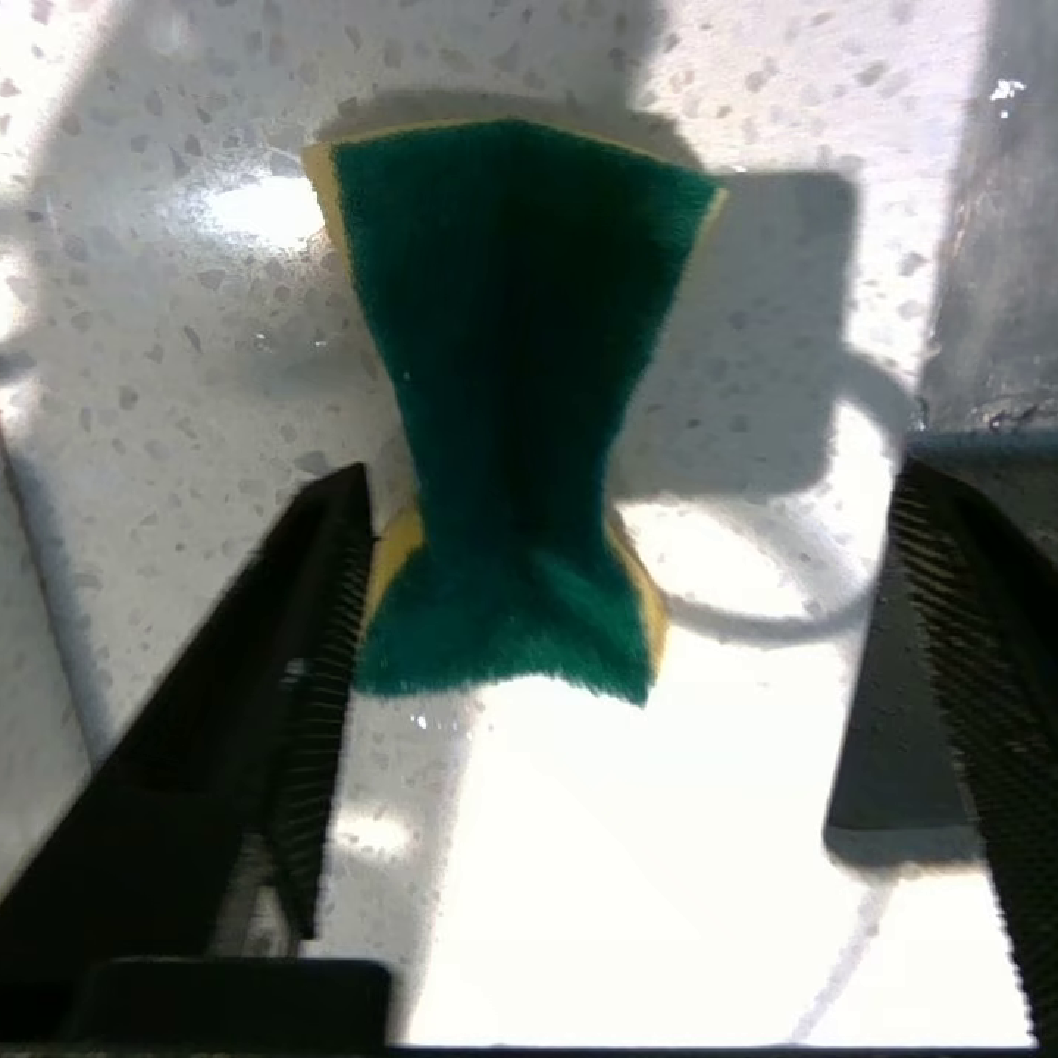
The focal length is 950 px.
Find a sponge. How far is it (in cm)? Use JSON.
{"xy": [517, 229], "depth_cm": 13.6}
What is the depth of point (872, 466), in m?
0.17
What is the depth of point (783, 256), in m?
0.15
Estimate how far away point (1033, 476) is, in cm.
40.1
